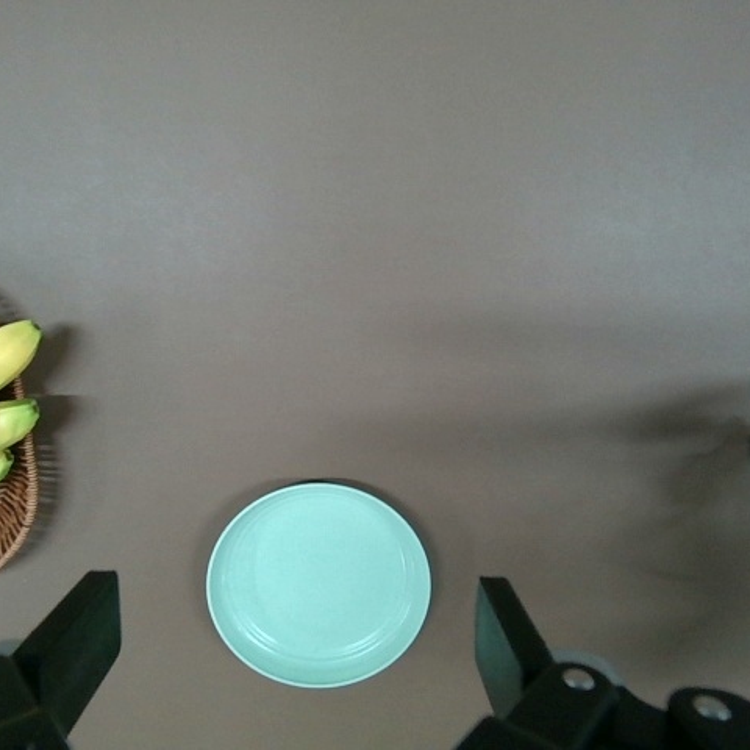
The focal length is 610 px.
**How far ahead of your fingertips is the pale mint-green plate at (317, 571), counting only the way the gripper faces?**
Moving straight along its axis, the tool tip reaches the level of the pale mint-green plate after 15.0 inches.

